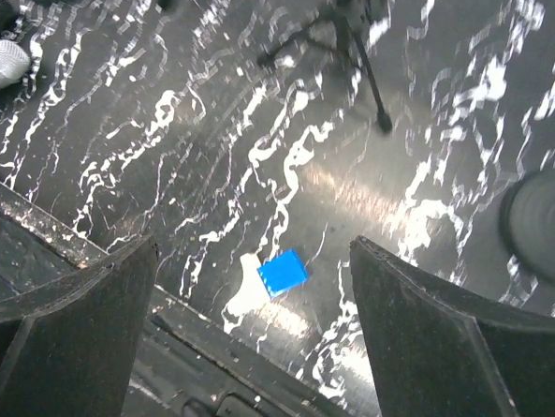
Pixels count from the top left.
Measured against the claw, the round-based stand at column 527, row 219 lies right.
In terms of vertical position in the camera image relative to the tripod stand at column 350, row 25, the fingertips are further down.
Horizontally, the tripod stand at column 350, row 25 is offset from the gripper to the right.
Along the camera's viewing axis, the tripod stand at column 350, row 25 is 30.2 cm out.
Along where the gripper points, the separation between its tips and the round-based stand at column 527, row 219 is 11.2 cm.
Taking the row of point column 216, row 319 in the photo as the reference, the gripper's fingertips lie above it.
